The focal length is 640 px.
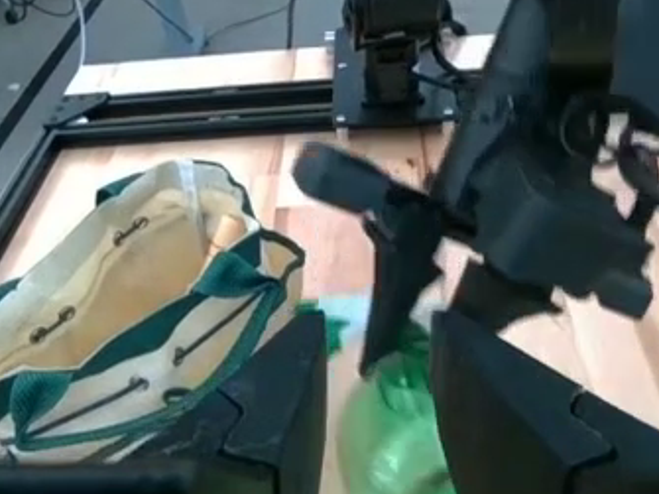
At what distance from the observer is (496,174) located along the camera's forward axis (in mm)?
264

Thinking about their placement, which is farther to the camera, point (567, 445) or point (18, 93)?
point (18, 93)

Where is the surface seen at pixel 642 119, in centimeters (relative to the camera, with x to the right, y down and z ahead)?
(10.1, -4.1, 20.5)

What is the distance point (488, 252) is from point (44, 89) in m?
2.635

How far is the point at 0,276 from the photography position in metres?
0.552

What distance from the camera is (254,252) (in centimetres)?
35.0

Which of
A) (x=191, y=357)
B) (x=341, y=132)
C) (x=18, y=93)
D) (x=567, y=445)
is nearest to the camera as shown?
(x=567, y=445)

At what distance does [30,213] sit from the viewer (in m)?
0.609

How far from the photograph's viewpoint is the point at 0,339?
0.329m

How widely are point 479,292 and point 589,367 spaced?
0.178 meters

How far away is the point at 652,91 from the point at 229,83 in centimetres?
60.2

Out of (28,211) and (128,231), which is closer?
(128,231)

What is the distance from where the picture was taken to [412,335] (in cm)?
31.2

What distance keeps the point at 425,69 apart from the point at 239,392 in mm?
638

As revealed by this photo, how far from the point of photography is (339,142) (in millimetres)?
647

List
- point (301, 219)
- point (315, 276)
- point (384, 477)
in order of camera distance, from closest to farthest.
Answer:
point (384, 477), point (315, 276), point (301, 219)

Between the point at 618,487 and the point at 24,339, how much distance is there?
1.130ft

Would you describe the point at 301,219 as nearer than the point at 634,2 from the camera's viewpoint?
No

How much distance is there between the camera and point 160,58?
256.5 centimetres

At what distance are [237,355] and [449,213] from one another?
0.142 metres

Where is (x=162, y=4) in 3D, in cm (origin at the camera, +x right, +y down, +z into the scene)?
(-60.8, -87.8, 227.9)

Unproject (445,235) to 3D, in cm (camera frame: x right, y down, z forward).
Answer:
(5.2, -0.5, 28.8)

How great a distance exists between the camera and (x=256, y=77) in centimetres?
74.7
